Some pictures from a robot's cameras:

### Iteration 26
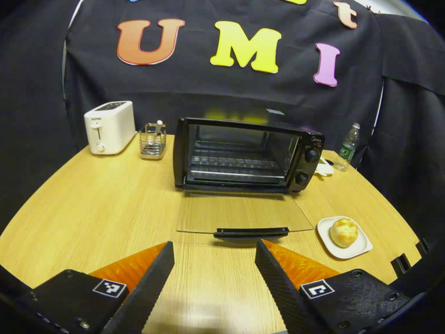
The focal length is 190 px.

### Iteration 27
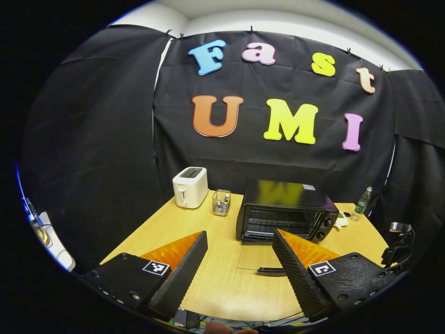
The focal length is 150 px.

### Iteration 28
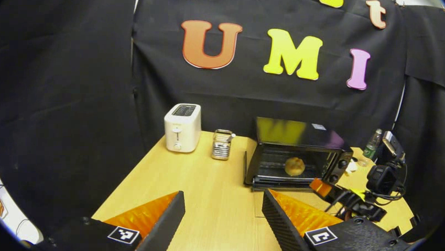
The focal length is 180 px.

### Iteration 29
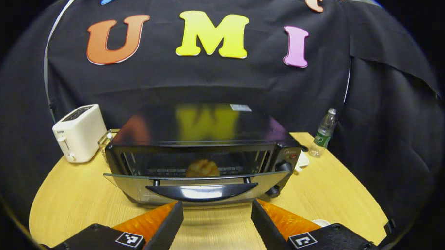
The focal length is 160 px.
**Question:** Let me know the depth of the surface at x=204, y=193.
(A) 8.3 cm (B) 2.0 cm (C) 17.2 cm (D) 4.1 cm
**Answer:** C

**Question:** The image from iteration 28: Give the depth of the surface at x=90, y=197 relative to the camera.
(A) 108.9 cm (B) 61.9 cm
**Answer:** B

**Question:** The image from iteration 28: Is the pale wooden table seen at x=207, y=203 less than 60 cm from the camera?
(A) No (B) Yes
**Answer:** B

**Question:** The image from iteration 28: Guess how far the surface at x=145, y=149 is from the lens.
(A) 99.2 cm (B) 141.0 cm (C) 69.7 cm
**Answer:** A

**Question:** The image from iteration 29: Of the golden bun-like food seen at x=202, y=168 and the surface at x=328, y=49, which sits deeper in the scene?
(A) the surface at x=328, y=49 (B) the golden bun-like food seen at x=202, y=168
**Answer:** A

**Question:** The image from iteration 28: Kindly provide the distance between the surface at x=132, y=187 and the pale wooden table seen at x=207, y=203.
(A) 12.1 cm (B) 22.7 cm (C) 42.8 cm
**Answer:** B

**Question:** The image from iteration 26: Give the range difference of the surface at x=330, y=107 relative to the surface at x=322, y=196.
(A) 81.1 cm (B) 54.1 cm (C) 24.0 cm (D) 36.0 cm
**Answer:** D

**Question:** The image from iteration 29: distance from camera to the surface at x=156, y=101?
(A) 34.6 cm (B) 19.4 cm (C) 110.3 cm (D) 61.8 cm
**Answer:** D

